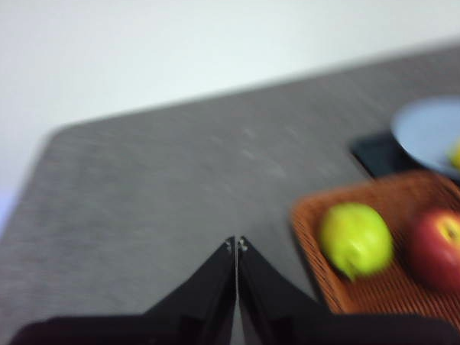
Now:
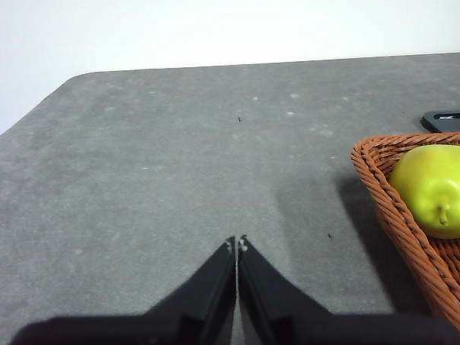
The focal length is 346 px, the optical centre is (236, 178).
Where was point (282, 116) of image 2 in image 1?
[241, 158]
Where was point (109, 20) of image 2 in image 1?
[77, 81]
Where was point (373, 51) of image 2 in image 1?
[315, 72]
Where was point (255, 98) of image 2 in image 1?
[218, 141]
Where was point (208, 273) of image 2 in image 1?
on the gripper
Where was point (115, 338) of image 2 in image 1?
on the gripper
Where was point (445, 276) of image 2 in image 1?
hidden
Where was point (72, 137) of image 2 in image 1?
[68, 206]
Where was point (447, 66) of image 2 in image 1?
[378, 81]
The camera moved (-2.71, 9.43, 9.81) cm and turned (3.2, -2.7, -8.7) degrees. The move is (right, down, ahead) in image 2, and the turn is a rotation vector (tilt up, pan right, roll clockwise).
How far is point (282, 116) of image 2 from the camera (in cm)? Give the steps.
Match in image 1: (241, 158)
Lens distortion: small
Corrected for the turn = (241, 158) rotated by (-3.2, 2.7, 8.7) degrees = (259, 179)
Shift in y = 179 - 116 = 63 px
Pixels from centre = 179 - 178 = 1 px
Depth = (focal length * move down - pixels from centre * move ahead) / shift = (346 * 9.43 - 1 * 9.81) / 63 = (3262.78 - 9.81) / 63 = 3252.97 / 63 = 51.6 cm
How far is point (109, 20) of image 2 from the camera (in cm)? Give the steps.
Match in image 1: (77, 81)
Lens distortion: small
Corrected for the turn = (77, 81) rotated by (-3.2, 2.7, 8.7) degrees = (113, 82)
Shift in y = 82 - 20 = 62 px
Pixels from centre = 82 - 178 = -96 px
Depth = (focal length * move down - pixels from centre * move ahead) / shift = (346 * 9.43 - (-96) * 9.81) / 62 = (3262.78 - (-941.76)) / 62 = 4204.54 / 62 = 67.8 cm
